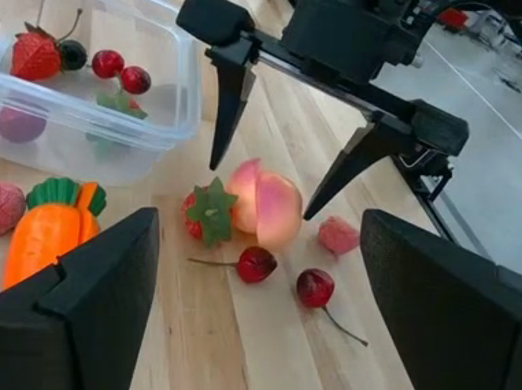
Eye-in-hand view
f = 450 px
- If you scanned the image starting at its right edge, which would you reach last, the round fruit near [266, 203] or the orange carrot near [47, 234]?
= the orange carrot
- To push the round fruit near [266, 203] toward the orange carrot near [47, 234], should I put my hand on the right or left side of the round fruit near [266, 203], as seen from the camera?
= right
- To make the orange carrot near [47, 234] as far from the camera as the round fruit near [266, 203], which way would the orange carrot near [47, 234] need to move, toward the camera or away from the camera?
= away from the camera
